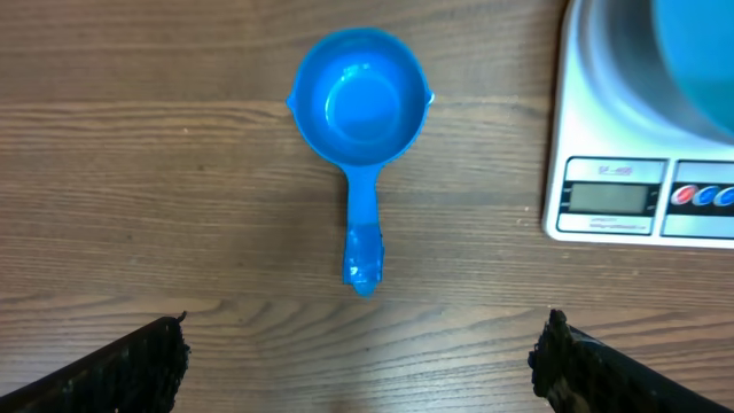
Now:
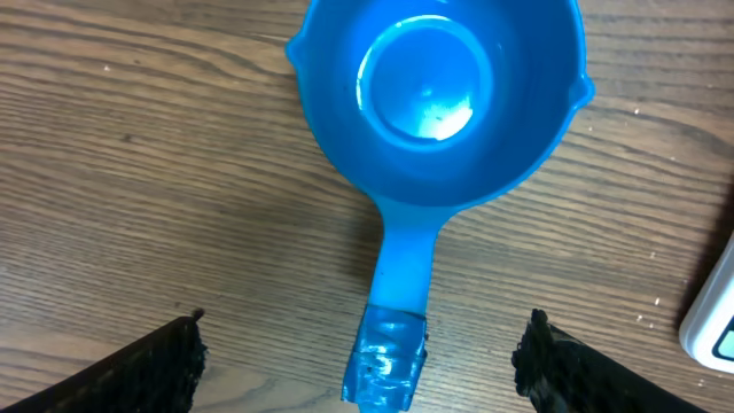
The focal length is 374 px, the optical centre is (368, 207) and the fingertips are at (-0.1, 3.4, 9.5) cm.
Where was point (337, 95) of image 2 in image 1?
[316, 121]
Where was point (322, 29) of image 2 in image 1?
[303, 89]
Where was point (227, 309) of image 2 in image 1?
[271, 261]
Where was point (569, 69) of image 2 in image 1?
[421, 87]
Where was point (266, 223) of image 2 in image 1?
[287, 203]
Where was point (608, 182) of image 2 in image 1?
[478, 143]
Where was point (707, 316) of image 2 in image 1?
[548, 208]
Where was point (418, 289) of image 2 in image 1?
[370, 210]
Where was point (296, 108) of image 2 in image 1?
[295, 133]
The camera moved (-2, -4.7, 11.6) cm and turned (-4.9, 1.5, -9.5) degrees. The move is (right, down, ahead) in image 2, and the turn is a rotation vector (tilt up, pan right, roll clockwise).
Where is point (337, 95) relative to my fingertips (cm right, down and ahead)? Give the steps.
Same point in image 1: (316, 121)
Lens distortion: small
Without the rotation = (316, 121) rotated by (4.9, -1.5, 9.5) degrees = (323, 78)
Parallax in y = 78 − 95 = -17 px
Pixels from centre = 78 − 207 = -129 px
Depth = (focal length × move down − pixels from centre × move ahead) / parallax = (374 × (-4.7) − (-129) × 11.6) / (-17) = (-1757.8 − (-1496.4)) / (-17) = -261.4 / (-17) = 15.4 cm
Right of the camera = (x − centre x) × depth / focal length = (337 − 368) × 15.4 / 374 = -1.3 cm
Down from the camera = (y − centre y) × depth / focal length = (95 − 207) × 15.4 / 374 = -4.6 cm
From the fingertips = (right, down, depth) − fingertips = (-1.3, -4.6, 15.4) − (-0.1, 3.4, 9.5) = (-1.2, -8.0, 5.9) cm
Would closing now pinch that exact spot? no
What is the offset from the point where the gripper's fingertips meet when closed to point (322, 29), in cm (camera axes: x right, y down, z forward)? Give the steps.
Same point in image 1: (303, 89)
Lens distortion: small, but the parallax is too slight for a reliable depth
Depth by eye ≈ 12.0 cm
Right of the camera = (x − centre x) × depth / focal length = (322 − 368) × 12.0 / 374 = -1.5 cm
Down from the camera = (y − centre y) × depth / focal length = (29 − 207) × 12.0 / 374 = -5.7 cm
From the fingertips = (right, down, depth) − fingertips = (-1.5, -5.7, 12.0) − (-0.1, 3.4, 9.5) = (-1.4, -9.1, 2.5) cm
Would closing now pinch that exact spot? no
